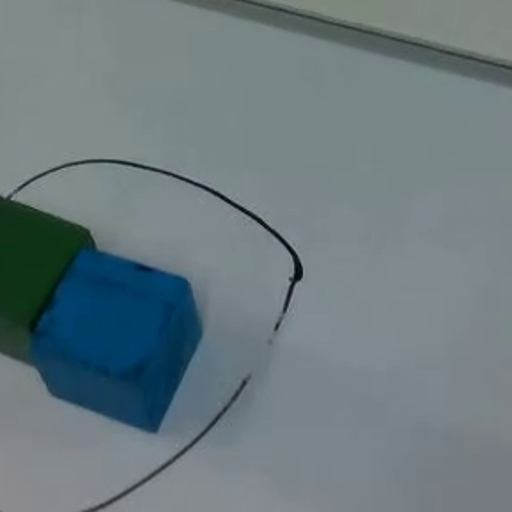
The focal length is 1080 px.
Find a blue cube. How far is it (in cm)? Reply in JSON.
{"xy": [116, 335], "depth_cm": 42.3}
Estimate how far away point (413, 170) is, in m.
0.53
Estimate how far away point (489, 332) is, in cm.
47.0
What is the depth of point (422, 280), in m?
0.49
